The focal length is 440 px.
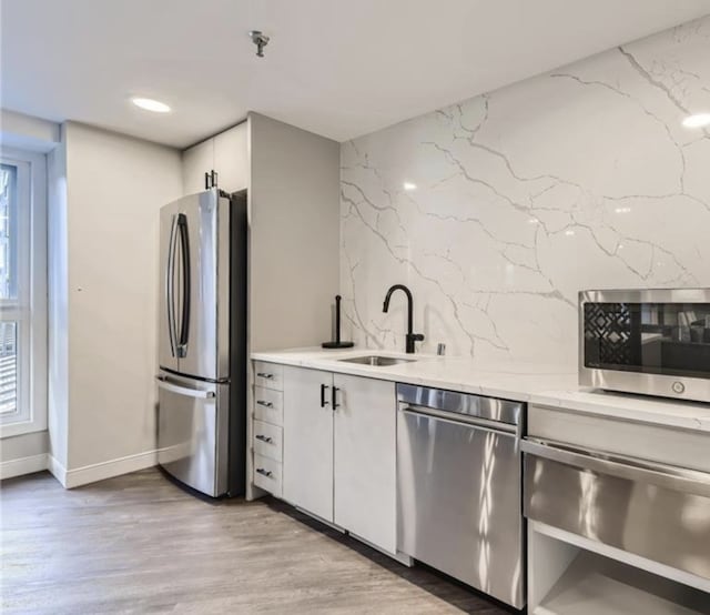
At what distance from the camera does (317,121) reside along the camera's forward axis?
111 inches

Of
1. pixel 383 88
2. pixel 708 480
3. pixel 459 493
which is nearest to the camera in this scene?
pixel 708 480

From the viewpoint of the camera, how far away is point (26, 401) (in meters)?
3.08

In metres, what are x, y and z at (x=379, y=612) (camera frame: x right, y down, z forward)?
(0.09, 1.16, 1.68)

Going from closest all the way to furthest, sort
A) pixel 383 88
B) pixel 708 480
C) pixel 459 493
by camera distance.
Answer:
pixel 708 480
pixel 459 493
pixel 383 88

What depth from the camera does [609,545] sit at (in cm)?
136

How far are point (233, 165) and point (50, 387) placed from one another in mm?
2018

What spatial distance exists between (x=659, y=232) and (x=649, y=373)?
816 mm

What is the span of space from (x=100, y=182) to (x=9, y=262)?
34.0 inches

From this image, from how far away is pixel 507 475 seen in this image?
1.57 m

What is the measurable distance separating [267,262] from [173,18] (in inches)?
51.6

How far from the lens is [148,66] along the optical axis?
2152 millimetres

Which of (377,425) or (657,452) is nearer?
(657,452)

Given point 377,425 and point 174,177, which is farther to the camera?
point 174,177

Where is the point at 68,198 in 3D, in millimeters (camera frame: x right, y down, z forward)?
(-1823, -695, 2816)

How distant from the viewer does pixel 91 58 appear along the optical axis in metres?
2.09

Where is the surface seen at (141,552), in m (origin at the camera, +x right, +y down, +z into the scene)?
(-1.01, 1.16, 2.10)

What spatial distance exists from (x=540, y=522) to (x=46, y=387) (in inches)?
129

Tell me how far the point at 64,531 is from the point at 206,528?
0.73 meters

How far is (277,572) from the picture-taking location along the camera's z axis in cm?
194

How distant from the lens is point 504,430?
158cm

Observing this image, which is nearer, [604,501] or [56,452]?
[604,501]

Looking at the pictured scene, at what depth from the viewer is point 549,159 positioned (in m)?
2.18
